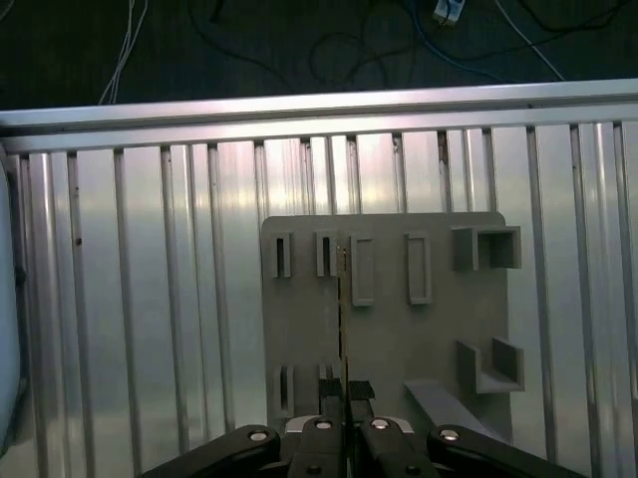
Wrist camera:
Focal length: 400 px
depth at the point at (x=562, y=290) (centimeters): 34.3
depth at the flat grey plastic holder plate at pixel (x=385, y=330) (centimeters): 33.0
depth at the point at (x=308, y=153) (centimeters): 34.4
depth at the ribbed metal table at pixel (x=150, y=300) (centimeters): 33.3
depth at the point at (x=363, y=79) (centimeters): 116.0
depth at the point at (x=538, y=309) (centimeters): 34.4
